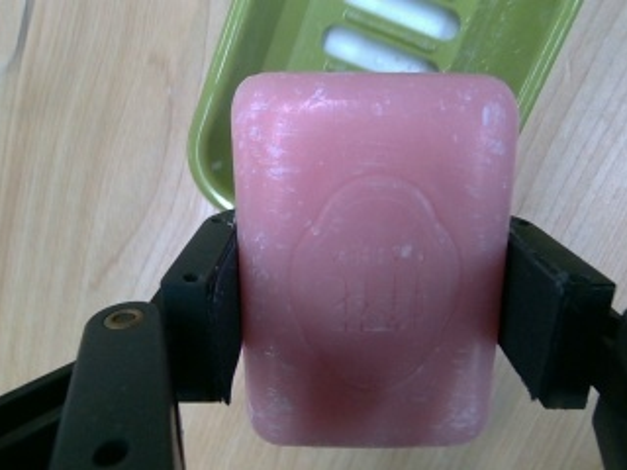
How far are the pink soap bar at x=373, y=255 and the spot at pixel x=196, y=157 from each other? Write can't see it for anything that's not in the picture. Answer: 3.0 inches
